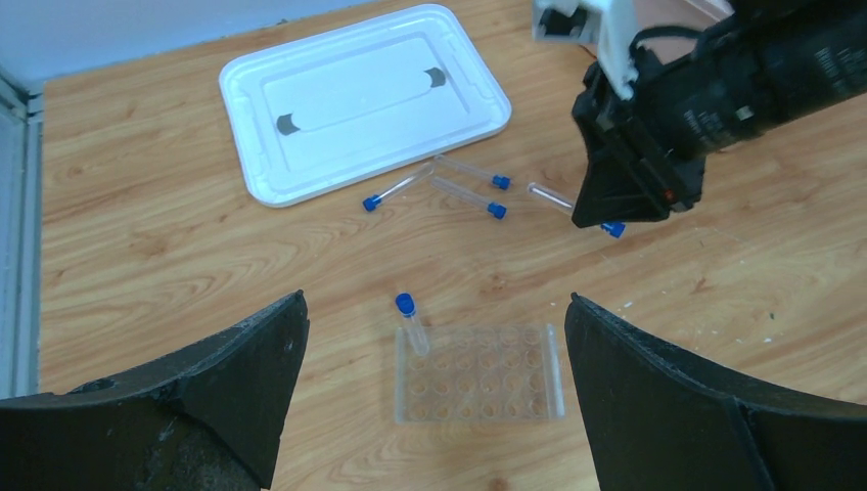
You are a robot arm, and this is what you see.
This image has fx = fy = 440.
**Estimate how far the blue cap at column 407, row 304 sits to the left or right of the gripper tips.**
left 3 cm

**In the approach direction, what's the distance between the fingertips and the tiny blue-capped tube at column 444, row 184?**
27 cm

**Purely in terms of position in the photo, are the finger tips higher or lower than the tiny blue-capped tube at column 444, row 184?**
lower

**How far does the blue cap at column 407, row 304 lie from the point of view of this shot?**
39 cm

